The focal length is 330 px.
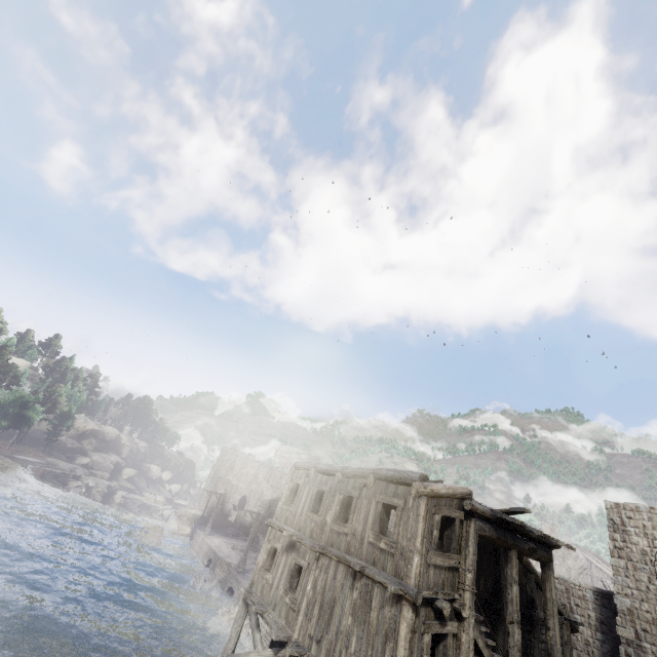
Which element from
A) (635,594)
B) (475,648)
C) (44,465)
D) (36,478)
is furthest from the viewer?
(44,465)

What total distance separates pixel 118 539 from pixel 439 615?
3745cm

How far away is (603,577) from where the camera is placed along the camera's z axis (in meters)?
43.2

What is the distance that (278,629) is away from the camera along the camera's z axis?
39.0 ft

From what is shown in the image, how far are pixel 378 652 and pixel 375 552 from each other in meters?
2.23

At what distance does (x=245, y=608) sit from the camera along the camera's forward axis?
1443 centimetres

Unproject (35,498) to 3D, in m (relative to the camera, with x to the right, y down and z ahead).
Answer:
(-35.94, 20.83, 40.28)

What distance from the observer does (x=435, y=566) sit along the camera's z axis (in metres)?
9.55

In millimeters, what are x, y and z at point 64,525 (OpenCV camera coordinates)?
(-28089, 20889, 34906)

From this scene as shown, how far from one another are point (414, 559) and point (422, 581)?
618 millimetres

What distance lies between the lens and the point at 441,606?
28.8 ft

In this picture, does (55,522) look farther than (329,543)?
Yes

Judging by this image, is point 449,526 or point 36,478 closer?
point 449,526

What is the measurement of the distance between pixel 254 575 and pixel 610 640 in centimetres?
1981

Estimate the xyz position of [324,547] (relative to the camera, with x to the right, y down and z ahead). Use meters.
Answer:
(-0.13, 8.07, 12.09)

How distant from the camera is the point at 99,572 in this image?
25.8 metres

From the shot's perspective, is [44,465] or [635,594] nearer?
[635,594]

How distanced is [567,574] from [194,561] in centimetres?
4175

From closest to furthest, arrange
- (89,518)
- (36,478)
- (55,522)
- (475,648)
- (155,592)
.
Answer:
1. (475,648)
2. (155,592)
3. (55,522)
4. (89,518)
5. (36,478)

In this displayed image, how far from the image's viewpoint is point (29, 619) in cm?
1708

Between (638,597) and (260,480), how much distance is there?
67.9m

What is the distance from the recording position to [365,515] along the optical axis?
448 inches

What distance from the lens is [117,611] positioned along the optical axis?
20.6m
